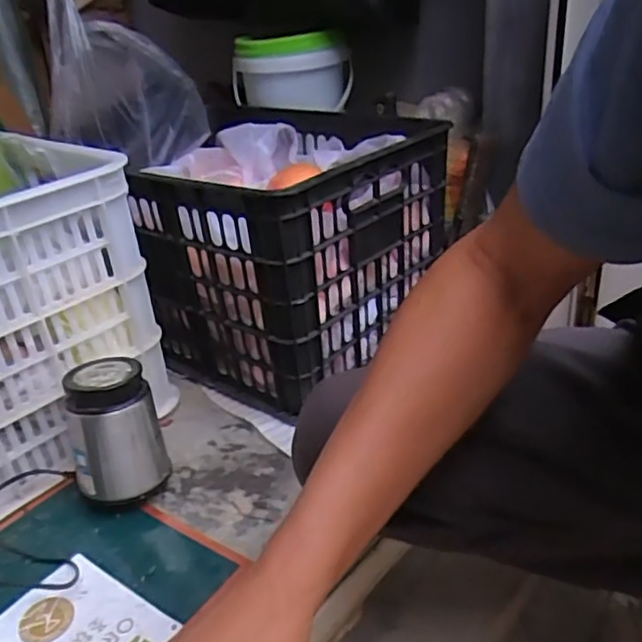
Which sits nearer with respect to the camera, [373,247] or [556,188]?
[556,188]

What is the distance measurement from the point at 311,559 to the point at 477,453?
151 millimetres

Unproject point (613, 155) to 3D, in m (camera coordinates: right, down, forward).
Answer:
(0.128, -0.073, 0.280)

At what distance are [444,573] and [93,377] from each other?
38.7 centimetres

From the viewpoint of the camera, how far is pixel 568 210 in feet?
1.02

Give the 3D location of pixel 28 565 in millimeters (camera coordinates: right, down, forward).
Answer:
(-281, 235, 602)

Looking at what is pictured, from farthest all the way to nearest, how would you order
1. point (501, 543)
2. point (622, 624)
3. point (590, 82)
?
point (622, 624)
point (501, 543)
point (590, 82)

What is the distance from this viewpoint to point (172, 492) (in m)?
0.68

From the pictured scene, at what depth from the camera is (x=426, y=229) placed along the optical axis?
33.39 inches

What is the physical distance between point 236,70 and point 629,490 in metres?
0.90

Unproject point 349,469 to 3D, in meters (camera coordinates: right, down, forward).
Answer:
(0.015, 0.080, 0.341)

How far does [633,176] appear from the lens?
10.90 inches

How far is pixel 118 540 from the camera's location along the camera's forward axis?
0.63 meters

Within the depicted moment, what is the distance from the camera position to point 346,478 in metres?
0.34

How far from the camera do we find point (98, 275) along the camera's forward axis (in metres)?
0.69

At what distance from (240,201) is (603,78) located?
0.41 meters

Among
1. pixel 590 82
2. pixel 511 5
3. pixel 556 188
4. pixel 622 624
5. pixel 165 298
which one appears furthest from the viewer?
pixel 165 298

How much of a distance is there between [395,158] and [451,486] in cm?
44.5

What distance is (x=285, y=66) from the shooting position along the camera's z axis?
3.313ft

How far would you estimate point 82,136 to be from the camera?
851mm

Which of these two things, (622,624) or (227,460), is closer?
(622,624)

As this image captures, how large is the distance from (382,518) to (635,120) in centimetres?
23.5

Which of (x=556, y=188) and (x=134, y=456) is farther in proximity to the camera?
(x=134, y=456)
